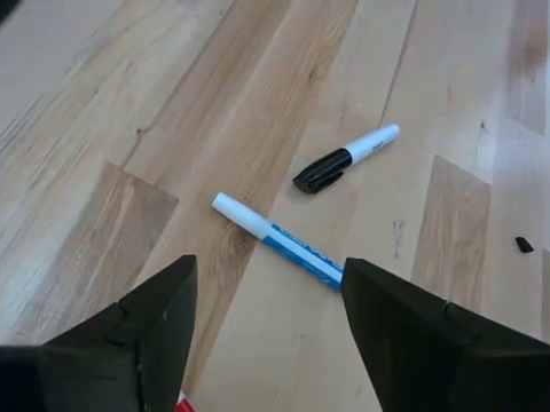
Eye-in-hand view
**Question:** Please estimate the fingertips' distance from the black-capped white marker at (x=321, y=173).
**Answer:** Something like 10.6 centimeters.

**Question:** How much farther forward along the approach axis is the blue marker at (x=285, y=244) than the fingertips?
**Answer:** Estimated 6.8 centimeters.

**Question:** side-to-side offset of the blue marker at (x=285, y=244) from fingertips
**Answer:** It's 1.3 centimeters to the right.

